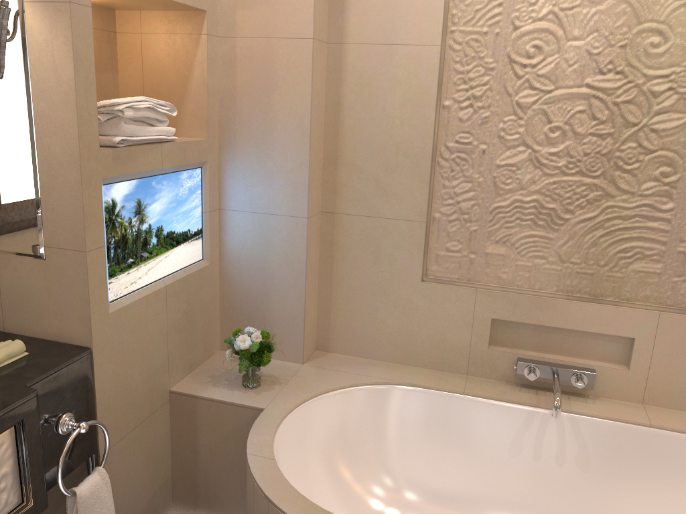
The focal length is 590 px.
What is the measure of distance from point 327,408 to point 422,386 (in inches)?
14.7

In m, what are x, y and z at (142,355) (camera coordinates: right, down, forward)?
(-0.66, 0.32, 1.95)

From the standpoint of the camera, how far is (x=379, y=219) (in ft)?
7.60

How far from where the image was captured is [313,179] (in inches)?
88.4

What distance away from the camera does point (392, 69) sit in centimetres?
217

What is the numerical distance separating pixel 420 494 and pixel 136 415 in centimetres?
106

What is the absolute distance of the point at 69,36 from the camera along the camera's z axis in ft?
4.89

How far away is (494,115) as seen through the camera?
2.14 m

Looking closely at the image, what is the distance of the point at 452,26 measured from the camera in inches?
82.9

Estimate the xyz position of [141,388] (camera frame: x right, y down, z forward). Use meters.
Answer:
(-0.67, 0.44, 1.97)

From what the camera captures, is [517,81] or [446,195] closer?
[517,81]

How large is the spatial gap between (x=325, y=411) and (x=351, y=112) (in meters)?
1.13

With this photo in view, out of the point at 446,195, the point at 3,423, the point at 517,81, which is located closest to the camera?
the point at 3,423

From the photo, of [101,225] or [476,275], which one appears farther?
[476,275]

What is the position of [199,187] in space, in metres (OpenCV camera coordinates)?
(-0.53, -0.26, 2.22)

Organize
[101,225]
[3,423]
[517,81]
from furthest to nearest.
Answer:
[517,81] → [101,225] → [3,423]

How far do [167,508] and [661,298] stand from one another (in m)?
1.96

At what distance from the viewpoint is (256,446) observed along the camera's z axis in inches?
71.4

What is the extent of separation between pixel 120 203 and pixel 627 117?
1675 millimetres

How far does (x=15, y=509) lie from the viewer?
4.71 feet

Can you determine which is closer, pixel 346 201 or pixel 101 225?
pixel 101 225

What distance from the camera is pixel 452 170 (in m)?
2.22

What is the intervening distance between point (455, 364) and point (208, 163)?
124cm
